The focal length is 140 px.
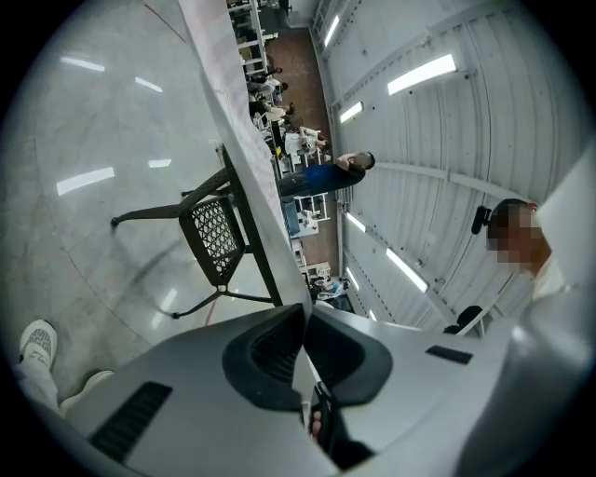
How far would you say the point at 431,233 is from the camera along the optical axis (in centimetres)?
170.1

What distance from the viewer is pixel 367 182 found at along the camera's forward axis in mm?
2559

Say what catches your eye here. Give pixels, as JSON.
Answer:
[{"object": "white shoe", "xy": [37, 339]}]
